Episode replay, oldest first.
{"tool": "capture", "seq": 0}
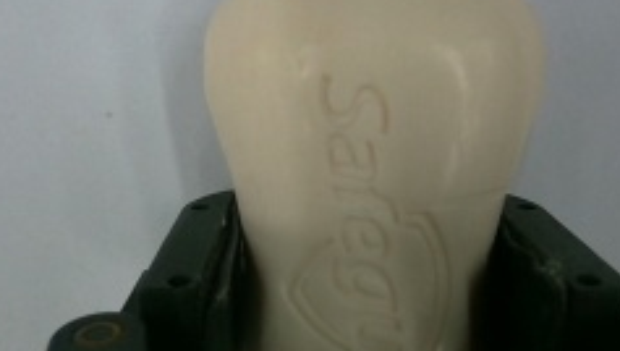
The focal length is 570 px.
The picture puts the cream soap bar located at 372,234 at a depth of 3.0 inches.
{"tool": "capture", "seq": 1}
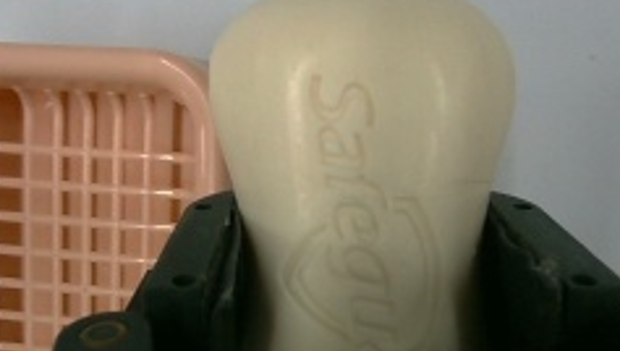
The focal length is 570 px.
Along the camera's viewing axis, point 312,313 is 3.2 inches out.
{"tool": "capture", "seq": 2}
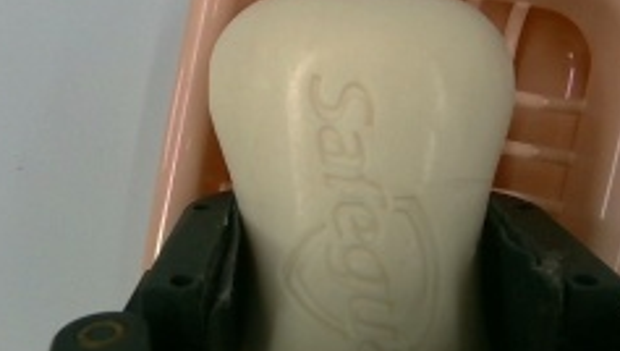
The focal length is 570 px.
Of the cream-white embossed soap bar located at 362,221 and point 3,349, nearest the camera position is the cream-white embossed soap bar located at 362,221.
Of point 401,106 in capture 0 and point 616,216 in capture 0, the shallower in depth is point 401,106 in capture 0.
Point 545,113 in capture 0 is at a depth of 4.3 inches.
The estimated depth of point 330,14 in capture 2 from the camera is 3.2 inches.
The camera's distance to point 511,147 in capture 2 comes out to 4.4 inches.
